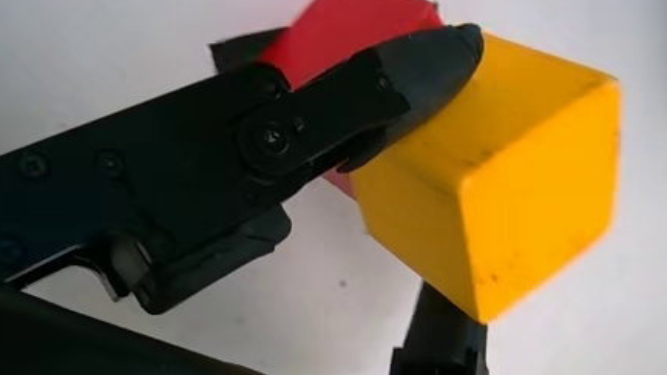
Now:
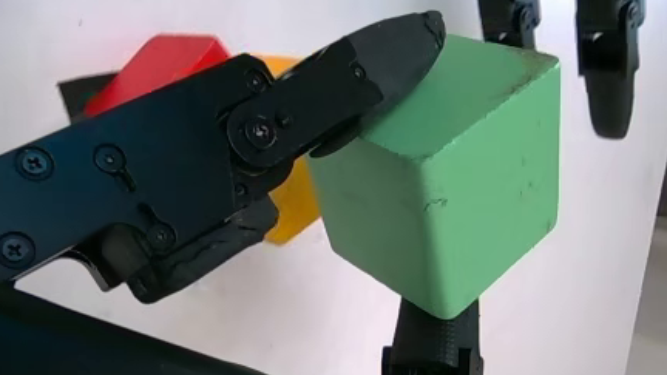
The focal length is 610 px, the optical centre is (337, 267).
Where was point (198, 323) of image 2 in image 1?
[341, 321]
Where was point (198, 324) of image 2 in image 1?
[341, 322]
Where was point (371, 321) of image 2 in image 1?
[529, 314]
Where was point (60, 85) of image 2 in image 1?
[212, 46]
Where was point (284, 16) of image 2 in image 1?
out of view
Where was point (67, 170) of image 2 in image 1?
on the gripper
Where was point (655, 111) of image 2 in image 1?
out of view
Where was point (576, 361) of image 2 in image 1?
out of view
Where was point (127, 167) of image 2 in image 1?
on the gripper
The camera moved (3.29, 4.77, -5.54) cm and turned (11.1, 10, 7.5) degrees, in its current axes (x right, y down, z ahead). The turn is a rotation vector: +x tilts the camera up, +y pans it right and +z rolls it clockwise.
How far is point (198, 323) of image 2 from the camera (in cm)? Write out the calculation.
Match in image 1: (341, 321)
Lens distortion: small
Corrected for the turn = (341, 321) rotated by (-11.1, -10, -7.5) degrees = (247, 451)
Parallax in y = 451 - 323 = 128 px
Pixels from centre = 451 - 267 = 184 px
Depth = (focal length · move down - pixels from centre · move ahead) / parallax = (610 · 4.77 - 184 · (-5.54)) / 128 = (2909.7 - (-1019.36)) / 128 = 3929.06 / 128 = 30.7 cm
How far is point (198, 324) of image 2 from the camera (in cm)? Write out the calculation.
Match in image 1: (341, 322)
Lens distortion: small
Corrected for the turn = (341, 322) rotated by (-11.1, -10, -7.5) degrees = (247, 453)
Parallax in y = 453 - 324 = 129 px
Pixels from centre = 453 - 267 = 186 px
Depth = (focal length · move down - pixels from centre · move ahead) / parallax = (610 · 4.77 - 186 · (-5.54)) / 129 = (2909.7 - (-1030.44)) / 129 = 3940.14 / 129 = 30.5 cm
